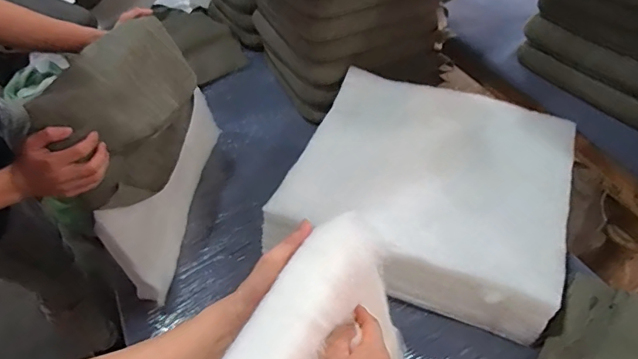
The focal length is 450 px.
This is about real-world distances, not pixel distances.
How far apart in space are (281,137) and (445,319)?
61.5cm

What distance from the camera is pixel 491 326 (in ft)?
2.749

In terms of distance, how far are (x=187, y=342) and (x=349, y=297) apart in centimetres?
17.0

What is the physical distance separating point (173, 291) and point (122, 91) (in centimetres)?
42.3

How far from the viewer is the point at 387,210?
0.895 m

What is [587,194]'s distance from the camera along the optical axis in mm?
1862

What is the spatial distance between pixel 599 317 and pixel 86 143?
3.004ft

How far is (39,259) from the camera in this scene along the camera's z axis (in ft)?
3.012

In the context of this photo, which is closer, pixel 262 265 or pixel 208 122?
pixel 262 265

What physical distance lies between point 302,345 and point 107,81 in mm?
560

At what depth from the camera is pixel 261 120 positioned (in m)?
1.269

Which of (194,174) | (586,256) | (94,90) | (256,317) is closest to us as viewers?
(256,317)

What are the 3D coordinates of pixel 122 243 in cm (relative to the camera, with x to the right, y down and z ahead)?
(-34.7, 11.3, 77.7)

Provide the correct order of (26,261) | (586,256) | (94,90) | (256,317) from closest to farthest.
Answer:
(256,317) → (94,90) → (26,261) → (586,256)

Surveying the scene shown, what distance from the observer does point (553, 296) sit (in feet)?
2.499

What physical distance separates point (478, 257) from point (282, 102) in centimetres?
73.5

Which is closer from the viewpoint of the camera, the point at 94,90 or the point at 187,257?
the point at 94,90

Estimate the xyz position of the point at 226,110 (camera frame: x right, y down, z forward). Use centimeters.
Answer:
(-27.7, -20.6, 130.9)

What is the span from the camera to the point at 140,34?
0.833m

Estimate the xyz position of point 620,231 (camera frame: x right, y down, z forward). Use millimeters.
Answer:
(780, 135, 1199)

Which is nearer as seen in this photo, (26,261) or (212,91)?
(26,261)

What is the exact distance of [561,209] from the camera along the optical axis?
0.900 meters

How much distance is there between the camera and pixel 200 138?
113.1 cm
